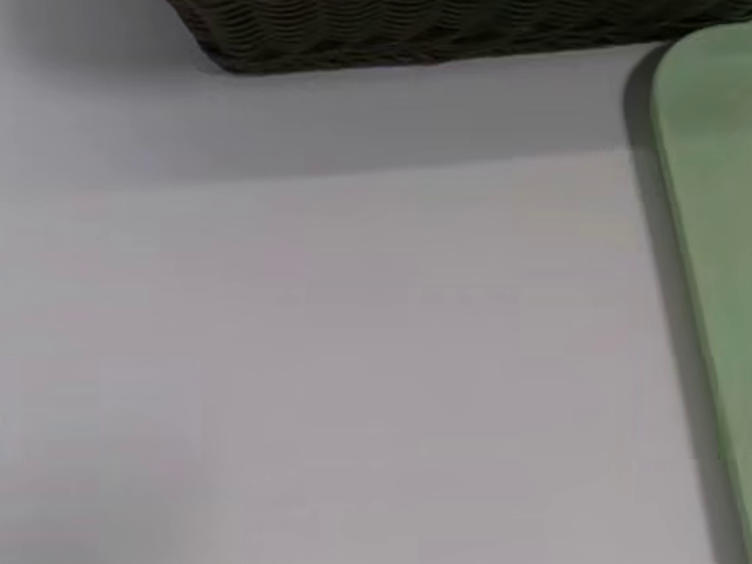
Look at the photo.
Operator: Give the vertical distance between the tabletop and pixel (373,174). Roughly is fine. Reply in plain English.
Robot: It's 0 mm up.
